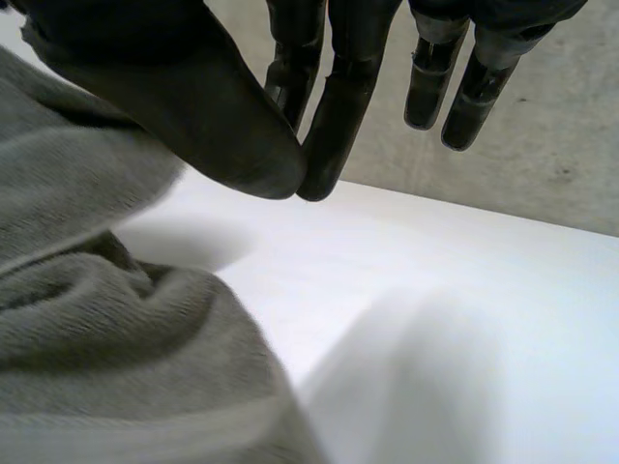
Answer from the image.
Q: Find the depth of pixel (425, 246).
[a] 46.3 centimetres
[b] 95.7 centimetres
A: a
Q: Would pixel (596, 182) be farther from the viewpoint than pixel (420, 380)?
[a] Yes
[b] No
A: a
Q: Guess how far pixel (431, 232) is from the lens.
[a] 23.1 centimetres
[b] 50.4 centimetres
[c] 110.3 centimetres
A: b
Q: the camera and pixel (574, 92) less than 92 centimetres apart?
[a] Yes
[b] No
A: a
